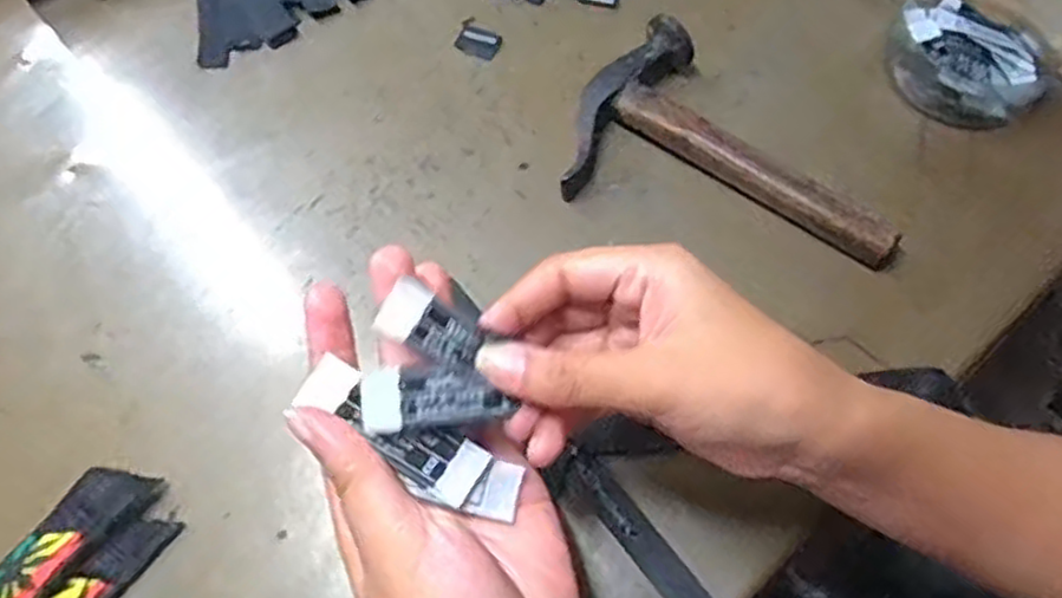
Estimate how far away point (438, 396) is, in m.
0.260
